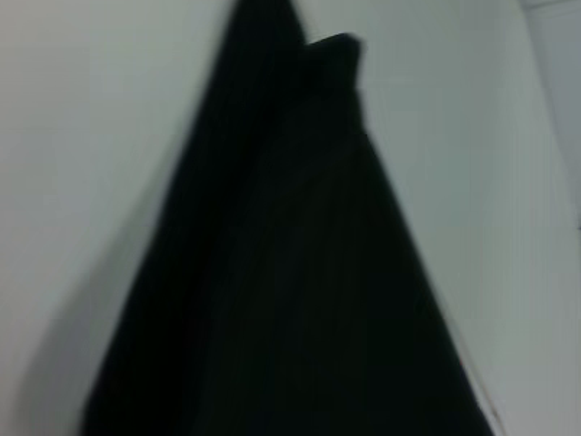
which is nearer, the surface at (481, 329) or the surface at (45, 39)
surface at (45, 39)
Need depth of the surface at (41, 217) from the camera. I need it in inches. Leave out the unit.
8.0
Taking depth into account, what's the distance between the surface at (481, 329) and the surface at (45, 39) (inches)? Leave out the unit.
18.1
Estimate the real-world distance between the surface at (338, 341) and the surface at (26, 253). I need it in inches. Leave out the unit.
6.8
